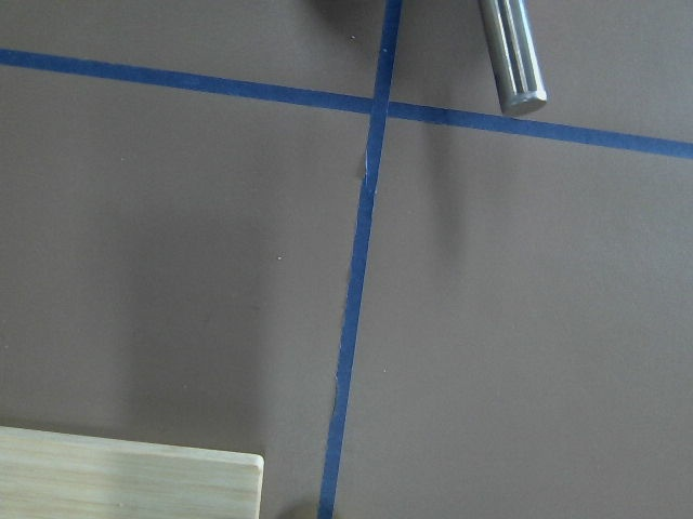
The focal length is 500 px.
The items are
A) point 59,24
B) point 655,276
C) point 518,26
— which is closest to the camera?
point 518,26

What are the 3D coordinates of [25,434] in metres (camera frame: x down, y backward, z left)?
(0.113, -0.319, 0.206)

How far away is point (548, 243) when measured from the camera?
0.332 meters

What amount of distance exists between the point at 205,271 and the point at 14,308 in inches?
4.92

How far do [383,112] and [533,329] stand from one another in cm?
17.4

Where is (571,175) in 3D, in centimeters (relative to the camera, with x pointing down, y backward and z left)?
(-5.4, -33.0, -14.7)

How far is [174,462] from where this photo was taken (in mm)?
317

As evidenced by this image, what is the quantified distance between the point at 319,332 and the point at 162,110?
174mm

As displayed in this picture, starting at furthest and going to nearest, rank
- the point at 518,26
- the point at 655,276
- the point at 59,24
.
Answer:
the point at 655,276 → the point at 59,24 → the point at 518,26

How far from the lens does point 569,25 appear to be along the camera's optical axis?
0.324 metres

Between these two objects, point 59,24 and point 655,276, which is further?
point 655,276

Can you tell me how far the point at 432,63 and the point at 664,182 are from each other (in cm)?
17.3

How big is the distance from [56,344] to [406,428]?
23.6cm

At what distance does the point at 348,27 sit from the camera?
12.58 inches

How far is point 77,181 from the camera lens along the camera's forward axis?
0.319 m

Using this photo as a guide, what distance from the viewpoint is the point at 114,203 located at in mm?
321

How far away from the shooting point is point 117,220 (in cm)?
32.2

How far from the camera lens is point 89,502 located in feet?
1.037

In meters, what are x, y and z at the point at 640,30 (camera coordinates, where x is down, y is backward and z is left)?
(-0.149, -0.326, -0.192)

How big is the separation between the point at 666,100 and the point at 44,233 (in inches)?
16.30

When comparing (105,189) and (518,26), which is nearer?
(518,26)

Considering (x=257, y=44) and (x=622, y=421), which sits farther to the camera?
(x=622, y=421)

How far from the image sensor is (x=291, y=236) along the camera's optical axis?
0.326 meters
